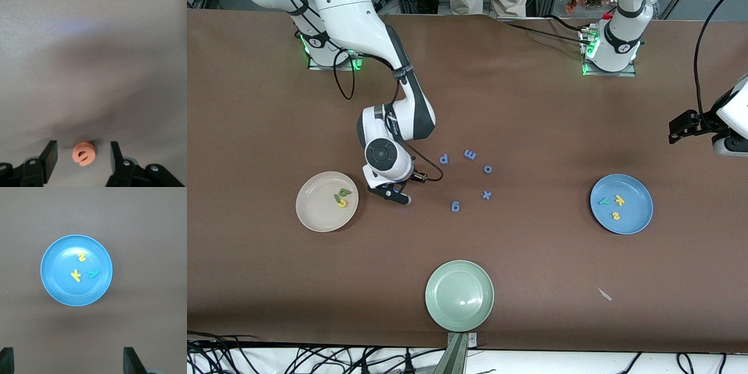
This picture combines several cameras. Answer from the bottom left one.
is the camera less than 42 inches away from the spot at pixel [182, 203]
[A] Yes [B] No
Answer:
A
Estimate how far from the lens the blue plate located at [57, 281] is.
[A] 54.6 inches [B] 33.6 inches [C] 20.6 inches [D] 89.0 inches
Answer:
C
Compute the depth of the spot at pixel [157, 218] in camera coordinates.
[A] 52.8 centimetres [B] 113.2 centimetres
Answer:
A
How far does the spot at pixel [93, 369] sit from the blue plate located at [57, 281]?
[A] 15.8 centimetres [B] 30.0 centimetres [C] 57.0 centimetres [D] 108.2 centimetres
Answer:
B
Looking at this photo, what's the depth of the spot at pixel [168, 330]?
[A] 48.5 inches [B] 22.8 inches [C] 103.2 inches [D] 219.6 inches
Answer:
B
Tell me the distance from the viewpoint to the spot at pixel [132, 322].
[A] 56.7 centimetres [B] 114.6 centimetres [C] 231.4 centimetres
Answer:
A
